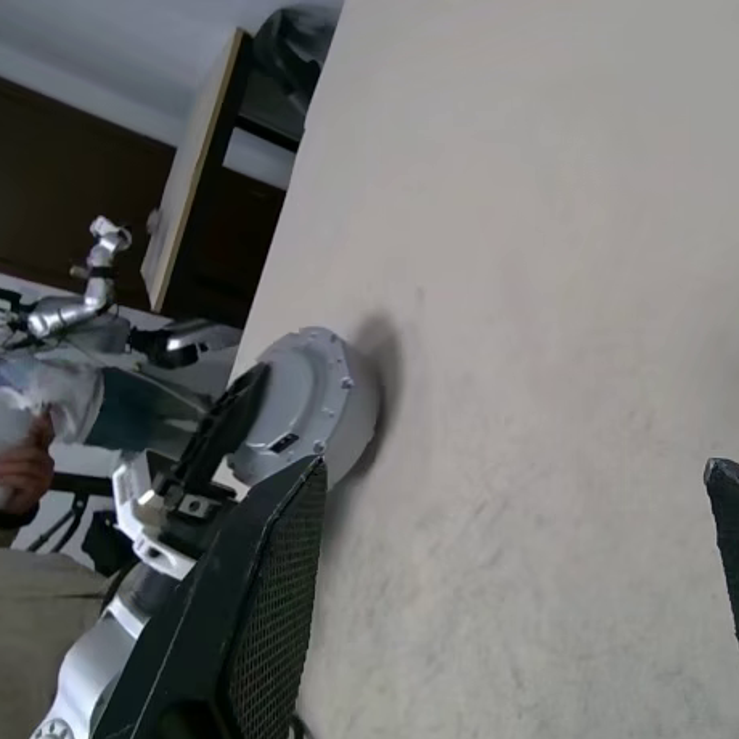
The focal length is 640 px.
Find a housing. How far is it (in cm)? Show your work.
Pixel: (312, 402)
Opposite edges: (264, 400), (373, 436)
Span in the image = sqrt((373 - 264)**2 + (436 - 400)**2) = 115 px
Actual span ~ 6.0 cm
Depth = focal length * actual span / span in the image = 640 * 6.0 / 115 = 33.4 cm
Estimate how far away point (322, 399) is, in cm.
32.1
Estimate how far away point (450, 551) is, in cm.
25.8
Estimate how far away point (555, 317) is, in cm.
25.1
